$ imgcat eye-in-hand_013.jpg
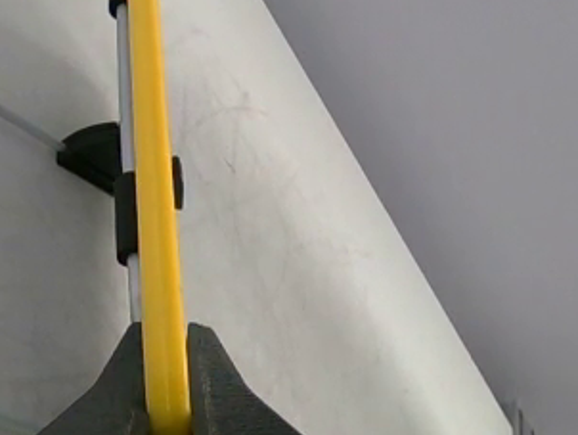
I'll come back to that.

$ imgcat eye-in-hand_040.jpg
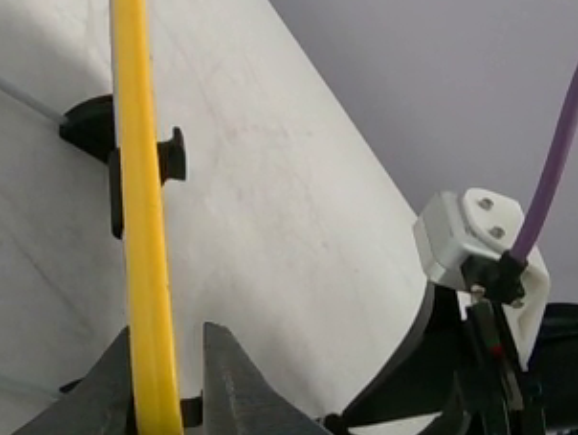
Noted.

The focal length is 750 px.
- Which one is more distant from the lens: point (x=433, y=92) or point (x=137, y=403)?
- Point (x=433, y=92)
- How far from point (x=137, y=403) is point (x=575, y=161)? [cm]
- 78.7 centimetres
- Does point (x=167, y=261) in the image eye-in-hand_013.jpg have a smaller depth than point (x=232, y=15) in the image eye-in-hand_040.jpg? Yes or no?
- Yes
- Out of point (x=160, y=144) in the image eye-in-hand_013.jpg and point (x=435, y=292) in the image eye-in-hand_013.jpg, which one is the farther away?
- Point (x=435, y=292) in the image eye-in-hand_013.jpg
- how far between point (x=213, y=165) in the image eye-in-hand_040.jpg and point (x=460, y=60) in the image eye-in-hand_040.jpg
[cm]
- 39.6 centimetres
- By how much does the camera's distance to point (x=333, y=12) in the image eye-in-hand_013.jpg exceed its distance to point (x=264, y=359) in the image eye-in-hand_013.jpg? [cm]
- 37.2 centimetres
